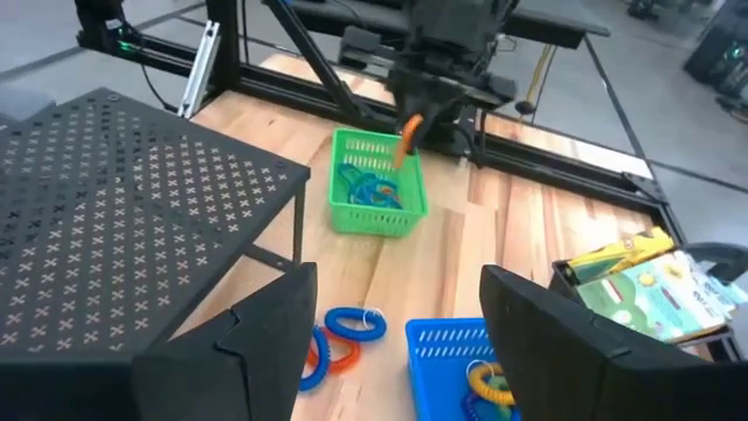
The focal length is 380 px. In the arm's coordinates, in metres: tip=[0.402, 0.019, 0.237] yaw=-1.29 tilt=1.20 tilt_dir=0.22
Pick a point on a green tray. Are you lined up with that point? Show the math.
Green tray: at (362, 147)
Where the gripper would land, going straight down: below the image
Error right in the image ≈ 0.010 m
Error up in the image ≈ 0.386 m
Image right, in the arm's axes = (cos(yaw), sin(yaw)) = (cos(-1.29), sin(-1.29)) = (0.277, -0.961)
Image up, in the arm's axes = (-sin(yaw), cos(yaw)) = (0.961, 0.277)
Move = error right * image right + error up * image up = 0.010 * (0.277, -0.961) + 0.386 * (0.961, 0.277) = (0.374, 0.097) m
Goal = tip + move = (0.402, 0.019) + (0.374, 0.097) = (0.776, 0.116) m
Length of the move = sqrt(0.374^2 + 0.097^2) = 0.386 m
Lined up (within 0.02 m)? 0.386 >= 0.02, so no
